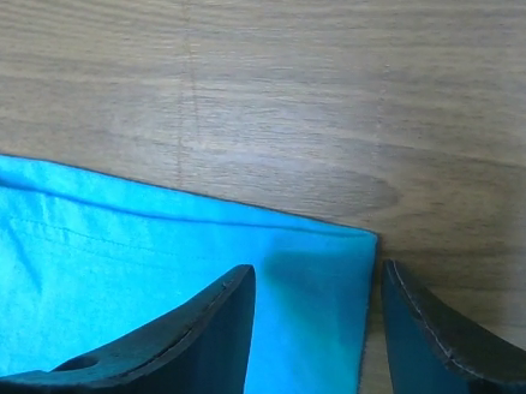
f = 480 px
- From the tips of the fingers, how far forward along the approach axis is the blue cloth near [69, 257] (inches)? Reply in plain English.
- Projected onto the approach axis, the distance from the fingertips to the blue cloth near [69, 257] comes to 0.9 inches.
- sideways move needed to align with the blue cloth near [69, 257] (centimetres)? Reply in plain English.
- To be in line with the blue cloth near [69, 257], the fingertips should slide 9.8 centimetres to the left.
